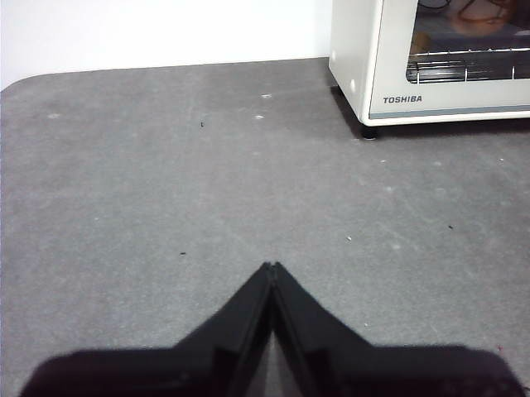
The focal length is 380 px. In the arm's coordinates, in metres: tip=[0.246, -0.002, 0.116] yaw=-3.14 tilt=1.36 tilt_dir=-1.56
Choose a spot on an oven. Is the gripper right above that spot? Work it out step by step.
Oven: at (440, 62)
Where the gripper would land: below the picture
Error right in the picture ≈ 0.166 m
Error up in the picture ≈ 0.302 m
Picture right, in the arm's axes = (cos(yaw), sin(yaw)) = (cos(-3.14), sin(-3.14)) = (-1.000, -0.002)
Picture up, in the arm's axes = (-sin(yaw), cos(yaw)) = (0.002, -1.000)
Move = error right × picture right + error up × picture up = 0.166 × (-1.000, -0.002) + 0.302 × (0.002, -1.000) = (-0.165, -0.302) m
New position = tip + move = (0.246, -0.002) + (-0.165, -0.302) = (0.081, -0.304) m
Distance to move = √((-0.165)² + (-0.302)²) = 0.344 m
Lined up (within 0.02 m)? 0.344 ≥ 0.02, so no
